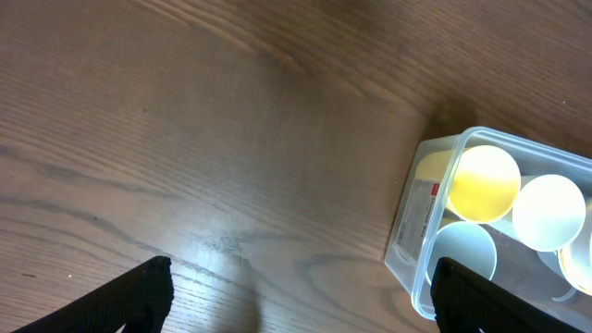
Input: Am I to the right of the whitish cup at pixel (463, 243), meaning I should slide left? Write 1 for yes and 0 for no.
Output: 0
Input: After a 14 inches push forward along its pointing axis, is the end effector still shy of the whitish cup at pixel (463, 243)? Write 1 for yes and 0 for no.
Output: 0
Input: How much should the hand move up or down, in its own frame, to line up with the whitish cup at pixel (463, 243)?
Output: 5.2 inches down
